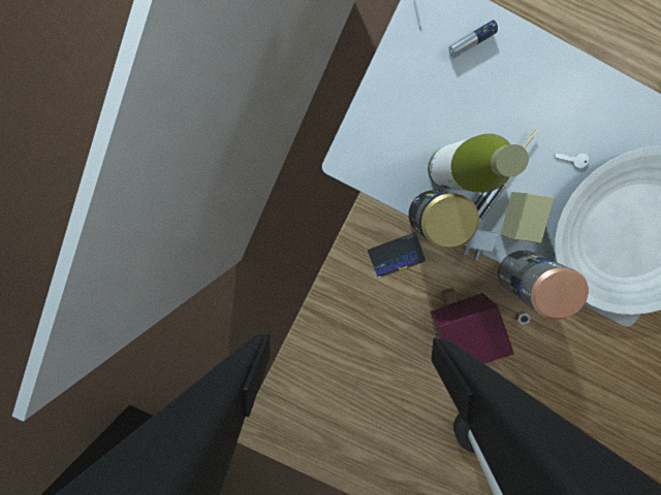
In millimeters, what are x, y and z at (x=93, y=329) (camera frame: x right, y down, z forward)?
(-436, 151, 589)

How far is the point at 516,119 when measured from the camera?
0.485m

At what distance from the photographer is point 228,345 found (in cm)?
163.6

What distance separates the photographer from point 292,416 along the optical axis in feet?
2.051

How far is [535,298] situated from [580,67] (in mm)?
344

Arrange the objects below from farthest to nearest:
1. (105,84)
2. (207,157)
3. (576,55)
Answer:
1. (105,84)
2. (207,157)
3. (576,55)

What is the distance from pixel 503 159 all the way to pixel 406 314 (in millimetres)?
330

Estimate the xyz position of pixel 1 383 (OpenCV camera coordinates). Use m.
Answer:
(-1.831, 0.756, 1.782)

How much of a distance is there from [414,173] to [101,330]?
64.9 centimetres

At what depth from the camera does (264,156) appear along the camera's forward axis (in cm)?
110.1

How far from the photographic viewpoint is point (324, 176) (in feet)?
4.669

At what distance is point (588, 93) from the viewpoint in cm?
47.2

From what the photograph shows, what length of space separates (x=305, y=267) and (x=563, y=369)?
3.602 ft

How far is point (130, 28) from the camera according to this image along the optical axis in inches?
15.08

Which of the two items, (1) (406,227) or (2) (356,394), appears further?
(2) (356,394)

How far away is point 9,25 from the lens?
137.6cm

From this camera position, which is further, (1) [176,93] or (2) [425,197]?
(1) [176,93]
